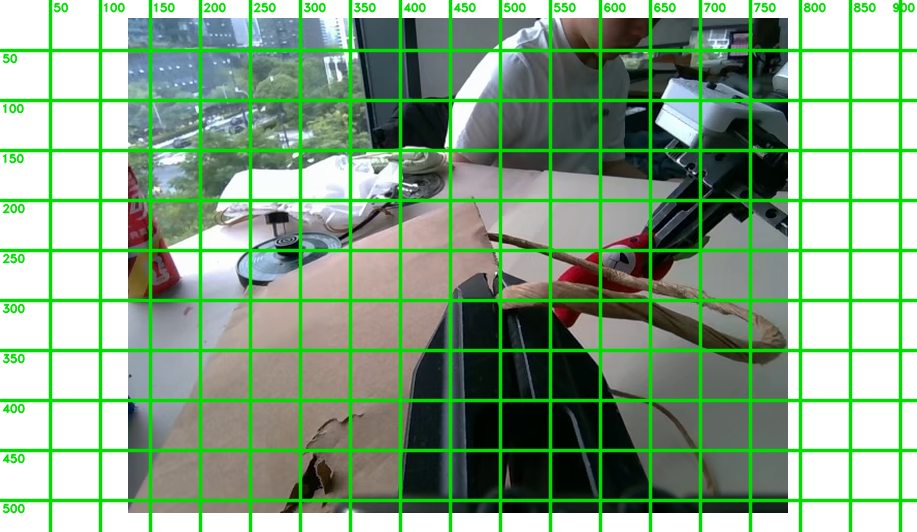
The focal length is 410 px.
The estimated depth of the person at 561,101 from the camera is 32.7 inches.
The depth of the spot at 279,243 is 17.6 inches.
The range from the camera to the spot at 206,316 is 15.5 inches.
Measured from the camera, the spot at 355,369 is 5.0 inches away.
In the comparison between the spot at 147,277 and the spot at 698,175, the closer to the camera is the spot at 698,175.
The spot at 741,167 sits 8.3 inches from the camera.
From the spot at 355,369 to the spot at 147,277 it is 15.8 inches.
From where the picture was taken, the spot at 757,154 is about 7.9 inches away.
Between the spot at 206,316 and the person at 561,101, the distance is 29.3 inches.
